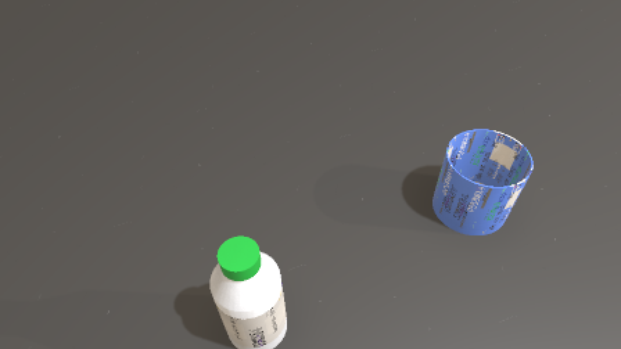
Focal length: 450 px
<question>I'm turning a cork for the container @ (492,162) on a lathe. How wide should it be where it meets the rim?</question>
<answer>Approximately 7.6 cm.</answer>
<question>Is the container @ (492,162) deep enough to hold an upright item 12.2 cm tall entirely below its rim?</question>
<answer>No.</answer>
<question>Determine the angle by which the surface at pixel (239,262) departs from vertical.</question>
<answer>Approximately 89 degrees.</answer>
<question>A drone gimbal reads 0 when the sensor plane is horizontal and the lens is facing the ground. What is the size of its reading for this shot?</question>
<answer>Approximately 43 degrees.</answer>
